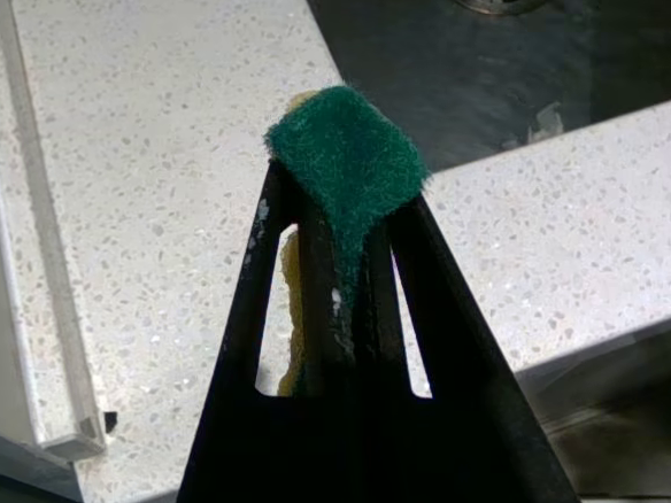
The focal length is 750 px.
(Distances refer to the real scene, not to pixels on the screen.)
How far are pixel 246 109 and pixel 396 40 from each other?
0.343 meters

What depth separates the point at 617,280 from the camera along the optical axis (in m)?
0.336

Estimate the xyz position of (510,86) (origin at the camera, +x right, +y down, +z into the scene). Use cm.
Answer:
(15.1, -14.5, 65.9)

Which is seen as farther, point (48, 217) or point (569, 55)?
point (569, 55)

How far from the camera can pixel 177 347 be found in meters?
0.315

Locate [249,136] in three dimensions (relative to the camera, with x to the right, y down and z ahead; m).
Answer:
(-0.042, -0.056, 0.358)

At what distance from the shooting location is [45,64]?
0.376 metres

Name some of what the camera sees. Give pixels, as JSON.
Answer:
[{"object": "green scouring sponge", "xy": [347, 148]}]

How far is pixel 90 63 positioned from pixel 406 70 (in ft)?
1.137

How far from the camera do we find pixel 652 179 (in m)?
0.358

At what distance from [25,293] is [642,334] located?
0.868 ft

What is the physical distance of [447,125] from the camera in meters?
0.636

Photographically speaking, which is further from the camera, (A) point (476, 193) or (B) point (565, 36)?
(B) point (565, 36)

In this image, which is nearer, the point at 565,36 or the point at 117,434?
the point at 117,434

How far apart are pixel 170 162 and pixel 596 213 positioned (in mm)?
199

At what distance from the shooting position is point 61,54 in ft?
1.243

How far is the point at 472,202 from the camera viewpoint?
0.348m

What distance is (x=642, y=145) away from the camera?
36.6 centimetres
